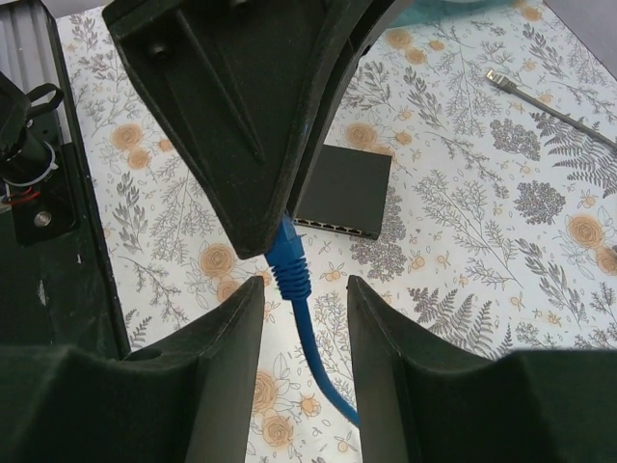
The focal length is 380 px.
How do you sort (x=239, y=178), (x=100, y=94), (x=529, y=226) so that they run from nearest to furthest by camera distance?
(x=239, y=178)
(x=529, y=226)
(x=100, y=94)

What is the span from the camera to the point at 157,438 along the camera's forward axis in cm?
5.3

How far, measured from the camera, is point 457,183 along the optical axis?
46.0cm

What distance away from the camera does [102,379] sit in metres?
0.04

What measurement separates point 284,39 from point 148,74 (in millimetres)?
43

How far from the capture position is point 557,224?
440 millimetres

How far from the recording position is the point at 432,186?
0.46m

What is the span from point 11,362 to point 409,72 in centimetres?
57.0

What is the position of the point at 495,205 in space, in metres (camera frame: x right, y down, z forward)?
(0.222, -0.036, 0.449)

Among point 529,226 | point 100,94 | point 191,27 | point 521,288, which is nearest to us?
point 191,27

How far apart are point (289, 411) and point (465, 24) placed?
22.81 inches

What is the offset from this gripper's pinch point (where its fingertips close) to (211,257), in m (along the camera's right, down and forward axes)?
(-0.109, 0.005, 0.280)

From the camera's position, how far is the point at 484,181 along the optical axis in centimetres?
46.1

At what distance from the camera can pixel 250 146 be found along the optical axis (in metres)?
0.12

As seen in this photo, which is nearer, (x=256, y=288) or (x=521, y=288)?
(x=256, y=288)

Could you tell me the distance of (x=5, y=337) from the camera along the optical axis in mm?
400

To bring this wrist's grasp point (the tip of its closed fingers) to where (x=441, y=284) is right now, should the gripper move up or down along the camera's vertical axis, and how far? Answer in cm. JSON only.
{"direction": "down", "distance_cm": 3.4}

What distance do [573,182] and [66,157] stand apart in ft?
2.08

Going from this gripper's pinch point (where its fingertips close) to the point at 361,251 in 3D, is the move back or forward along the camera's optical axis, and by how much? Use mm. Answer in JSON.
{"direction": "forward", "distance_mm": 281}

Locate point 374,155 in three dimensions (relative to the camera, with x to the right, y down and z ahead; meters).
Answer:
(0.077, -0.094, 0.447)

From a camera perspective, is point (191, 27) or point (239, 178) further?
point (239, 178)

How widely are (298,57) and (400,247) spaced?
0.34 meters

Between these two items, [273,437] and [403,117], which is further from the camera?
[403,117]

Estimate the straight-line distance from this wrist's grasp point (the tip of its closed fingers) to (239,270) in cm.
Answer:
28.5

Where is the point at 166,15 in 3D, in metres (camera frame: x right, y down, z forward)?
(-0.040, -0.061, 0.104)

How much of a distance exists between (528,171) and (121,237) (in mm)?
498

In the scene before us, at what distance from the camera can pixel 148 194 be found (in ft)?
1.51
